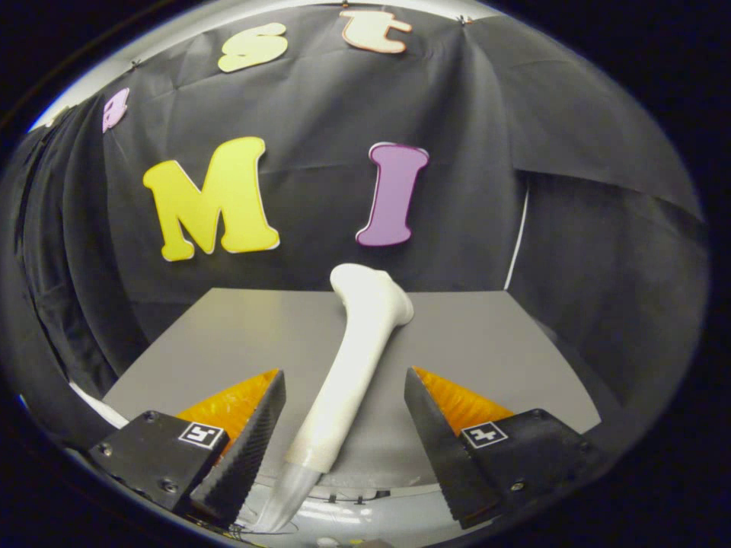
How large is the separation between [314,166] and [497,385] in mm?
549

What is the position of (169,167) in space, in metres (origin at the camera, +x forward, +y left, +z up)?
(0.402, 0.482, 0.312)

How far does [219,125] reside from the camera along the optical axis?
15.65 inches

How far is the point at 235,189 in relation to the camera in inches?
18.90

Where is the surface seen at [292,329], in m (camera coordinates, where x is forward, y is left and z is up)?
(0.283, 0.088, -0.078)

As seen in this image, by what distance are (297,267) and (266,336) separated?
343mm

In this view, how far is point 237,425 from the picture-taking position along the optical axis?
0.072 metres

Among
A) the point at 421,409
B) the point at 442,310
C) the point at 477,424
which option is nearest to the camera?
the point at 477,424

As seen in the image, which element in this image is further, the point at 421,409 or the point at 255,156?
the point at 255,156

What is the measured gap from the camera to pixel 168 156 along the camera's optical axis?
39.4 cm

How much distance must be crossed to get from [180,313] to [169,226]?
32.3cm

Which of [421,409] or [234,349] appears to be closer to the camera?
[421,409]

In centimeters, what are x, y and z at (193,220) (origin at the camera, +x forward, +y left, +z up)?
(48.4, 42.4, 15.6)

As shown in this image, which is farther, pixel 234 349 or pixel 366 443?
pixel 234 349

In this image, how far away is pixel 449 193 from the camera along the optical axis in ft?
1.710

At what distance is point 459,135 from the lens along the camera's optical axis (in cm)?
45.2

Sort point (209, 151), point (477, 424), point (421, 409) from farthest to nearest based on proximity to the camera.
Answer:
1. point (209, 151)
2. point (421, 409)
3. point (477, 424)

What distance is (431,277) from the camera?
625 millimetres

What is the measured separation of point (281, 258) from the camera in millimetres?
576

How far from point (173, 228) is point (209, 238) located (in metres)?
0.116

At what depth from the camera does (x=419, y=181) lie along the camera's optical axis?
517 mm

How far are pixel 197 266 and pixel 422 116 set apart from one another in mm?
711

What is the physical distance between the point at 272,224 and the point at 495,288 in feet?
2.037
